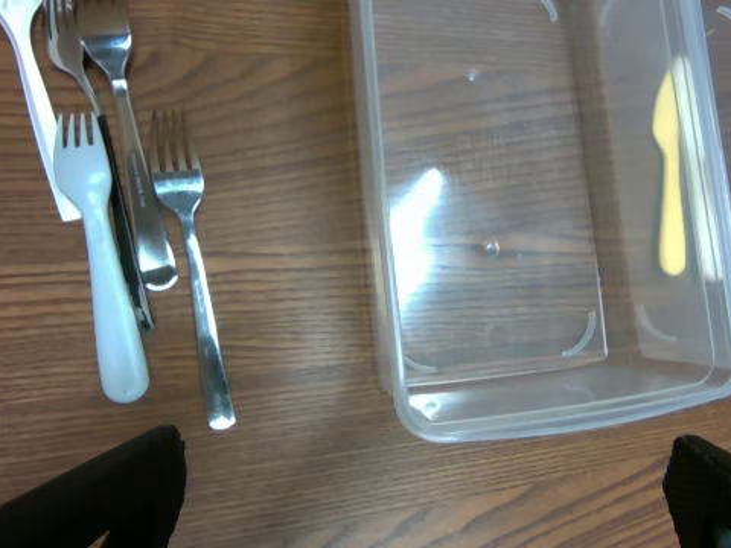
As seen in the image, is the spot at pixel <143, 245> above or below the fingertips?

The spot at pixel <143, 245> appears above the fingertips in the image.

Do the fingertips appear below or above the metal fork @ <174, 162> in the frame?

The fingertips appear below the metal fork @ <174, 162> in the frame.

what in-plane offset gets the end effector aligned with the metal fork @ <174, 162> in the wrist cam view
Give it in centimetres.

Just 14.3 centimetres to the left and 0.7 centimetres up.

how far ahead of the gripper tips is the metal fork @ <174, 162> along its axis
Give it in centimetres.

That'd be 20.7 centimetres.

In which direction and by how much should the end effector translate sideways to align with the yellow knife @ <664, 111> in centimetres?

That's 14.0 centimetres to the right.

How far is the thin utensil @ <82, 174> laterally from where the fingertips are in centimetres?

18.1 centimetres to the left, more or less.

